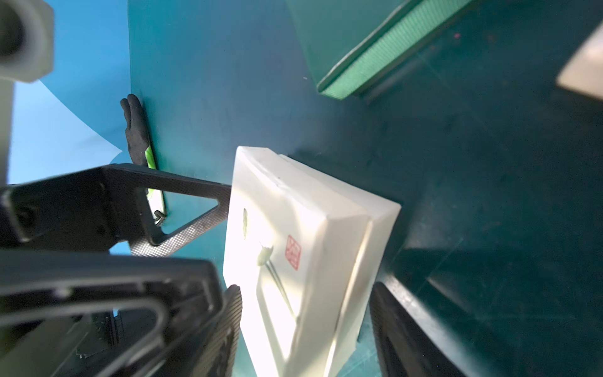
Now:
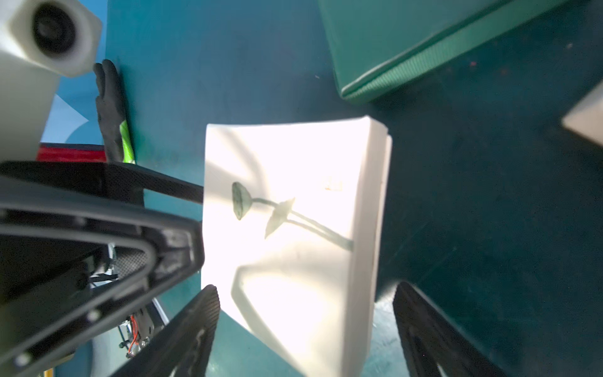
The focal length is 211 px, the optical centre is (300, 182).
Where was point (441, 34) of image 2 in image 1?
[403, 12]
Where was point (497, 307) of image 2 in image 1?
[516, 302]
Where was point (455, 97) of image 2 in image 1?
[442, 75]
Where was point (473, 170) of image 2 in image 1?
[471, 151]
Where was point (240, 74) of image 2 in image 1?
[237, 89]
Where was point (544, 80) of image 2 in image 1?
[538, 39]
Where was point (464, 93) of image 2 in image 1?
[451, 68]
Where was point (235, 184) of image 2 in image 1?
moved
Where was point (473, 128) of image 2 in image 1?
[465, 105]
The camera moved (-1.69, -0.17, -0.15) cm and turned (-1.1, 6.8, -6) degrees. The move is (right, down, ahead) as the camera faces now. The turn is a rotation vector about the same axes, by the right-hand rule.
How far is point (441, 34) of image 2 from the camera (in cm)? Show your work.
Same point in image 1: (403, 12)
Lens distortion: small, but non-square pixels can throw off triangulation
Depth ≈ 6.8 cm
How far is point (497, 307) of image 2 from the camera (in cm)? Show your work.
Same point in image 1: (516, 302)
Lens distortion: small, but non-square pixels can throw off triangulation
Depth ≈ 8.6 cm
